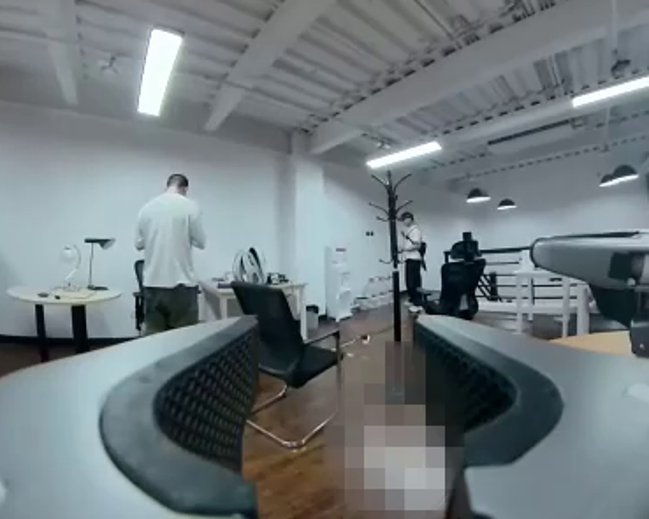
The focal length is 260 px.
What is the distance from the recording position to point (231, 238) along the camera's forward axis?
332.2cm

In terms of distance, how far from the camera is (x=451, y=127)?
11.606 ft

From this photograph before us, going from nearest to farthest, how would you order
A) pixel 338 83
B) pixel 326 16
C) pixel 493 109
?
1. pixel 326 16
2. pixel 338 83
3. pixel 493 109

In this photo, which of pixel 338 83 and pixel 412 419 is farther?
pixel 338 83

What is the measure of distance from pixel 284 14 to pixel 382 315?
3978mm

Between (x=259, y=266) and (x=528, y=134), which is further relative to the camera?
(x=528, y=134)

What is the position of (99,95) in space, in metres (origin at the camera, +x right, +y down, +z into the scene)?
(-2.559, -1.647, 2.051)

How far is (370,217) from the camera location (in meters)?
4.880

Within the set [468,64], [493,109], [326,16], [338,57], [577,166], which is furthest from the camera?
[577,166]

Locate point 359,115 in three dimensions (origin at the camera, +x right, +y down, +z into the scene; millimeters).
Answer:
(430, -1725, 2855)

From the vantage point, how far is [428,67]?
2.042 meters

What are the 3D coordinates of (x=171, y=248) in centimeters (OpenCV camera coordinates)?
(-108.2, -3.6, 176.0)

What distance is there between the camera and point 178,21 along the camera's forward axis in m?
1.391

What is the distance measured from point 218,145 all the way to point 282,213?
4.261 ft

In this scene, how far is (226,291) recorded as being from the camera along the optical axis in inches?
97.52

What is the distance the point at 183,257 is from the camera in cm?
182.4

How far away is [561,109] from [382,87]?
246.4cm

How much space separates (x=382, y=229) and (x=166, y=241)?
161.30 inches

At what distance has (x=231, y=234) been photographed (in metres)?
3.316

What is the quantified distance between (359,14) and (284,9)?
1.985ft

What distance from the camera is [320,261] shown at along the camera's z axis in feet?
12.943

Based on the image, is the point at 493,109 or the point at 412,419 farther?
the point at 493,109

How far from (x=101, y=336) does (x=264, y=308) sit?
2.389m
